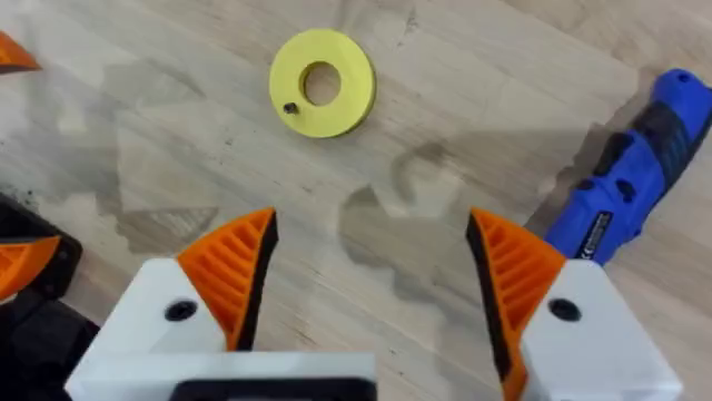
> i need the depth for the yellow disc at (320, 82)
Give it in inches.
The camera is 13.9 in from the yellow disc at (320, 82).
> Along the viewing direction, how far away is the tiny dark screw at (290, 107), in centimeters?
Roughly 34.1 cm from the viewpoint.
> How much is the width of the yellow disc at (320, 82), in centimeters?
9.0 cm or so.
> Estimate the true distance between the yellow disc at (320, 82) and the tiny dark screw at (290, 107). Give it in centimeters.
Somewhere around 3.7 cm.
